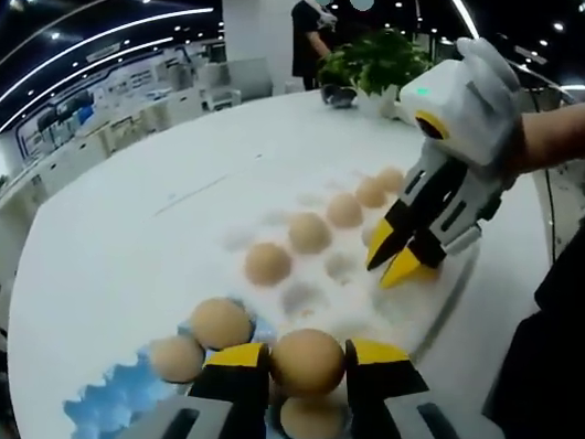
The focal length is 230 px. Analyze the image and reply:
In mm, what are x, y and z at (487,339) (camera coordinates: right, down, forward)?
(194, 117, 149)

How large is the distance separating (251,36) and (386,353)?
3.66 m

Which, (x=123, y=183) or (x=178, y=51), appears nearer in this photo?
(x=123, y=183)

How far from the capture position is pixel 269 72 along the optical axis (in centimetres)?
239.0

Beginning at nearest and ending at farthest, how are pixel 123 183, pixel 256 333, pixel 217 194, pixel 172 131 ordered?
pixel 256 333
pixel 217 194
pixel 123 183
pixel 172 131

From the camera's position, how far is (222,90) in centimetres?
234.3

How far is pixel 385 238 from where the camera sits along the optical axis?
192mm

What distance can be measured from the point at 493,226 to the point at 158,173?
68.3cm

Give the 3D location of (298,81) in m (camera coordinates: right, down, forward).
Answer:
(0.052, -1.544, 2.285)

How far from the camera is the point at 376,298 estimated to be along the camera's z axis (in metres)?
0.18

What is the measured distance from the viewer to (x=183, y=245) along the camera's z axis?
290mm

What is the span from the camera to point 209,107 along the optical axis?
2381mm

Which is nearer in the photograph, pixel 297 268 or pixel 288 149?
pixel 297 268

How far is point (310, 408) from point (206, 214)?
297mm

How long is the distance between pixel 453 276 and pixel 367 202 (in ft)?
0.44

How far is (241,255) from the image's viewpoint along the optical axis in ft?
0.75

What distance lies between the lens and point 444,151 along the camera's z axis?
155 mm

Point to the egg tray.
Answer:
[107,416]
